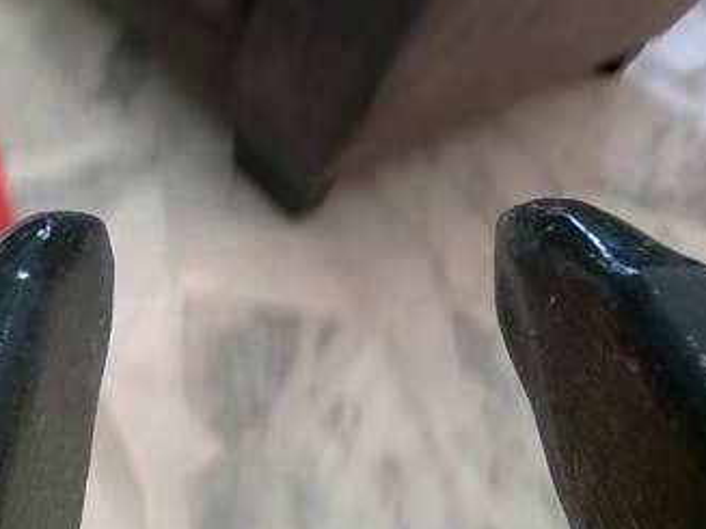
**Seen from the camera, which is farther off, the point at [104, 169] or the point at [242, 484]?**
The point at [104, 169]

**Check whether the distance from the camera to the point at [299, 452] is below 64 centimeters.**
No

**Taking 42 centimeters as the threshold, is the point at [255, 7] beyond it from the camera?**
Yes

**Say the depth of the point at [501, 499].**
Approximately 94.7 centimeters

